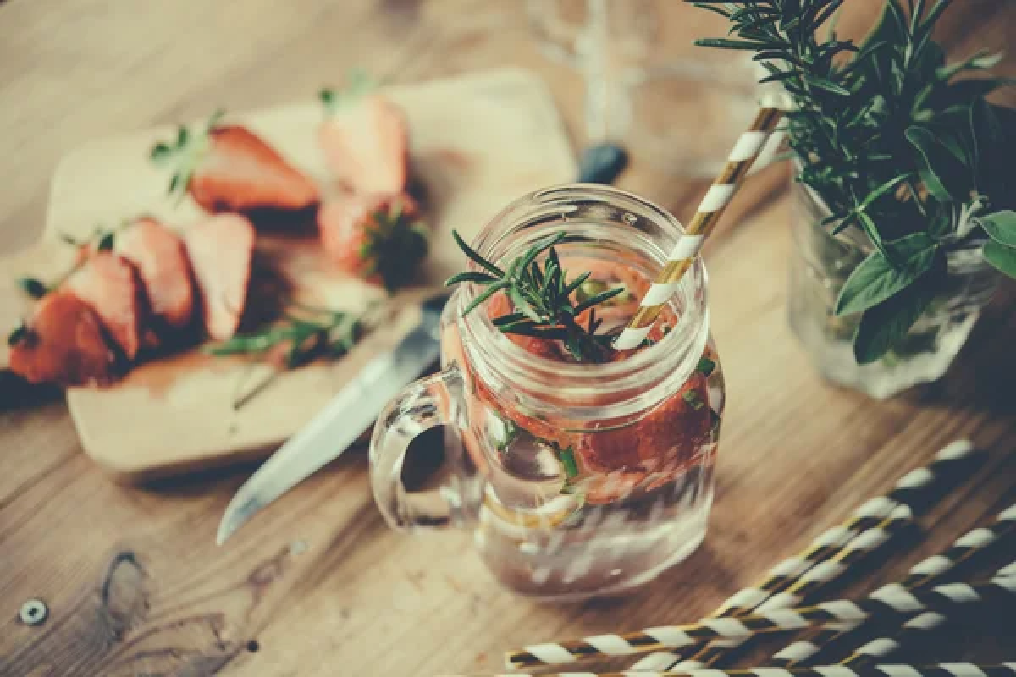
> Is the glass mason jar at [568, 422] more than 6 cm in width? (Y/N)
Y
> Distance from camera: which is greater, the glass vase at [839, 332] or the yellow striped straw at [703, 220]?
the glass vase
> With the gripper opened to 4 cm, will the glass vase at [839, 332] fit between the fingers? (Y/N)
N
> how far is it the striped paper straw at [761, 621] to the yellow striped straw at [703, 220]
about 14.6 cm
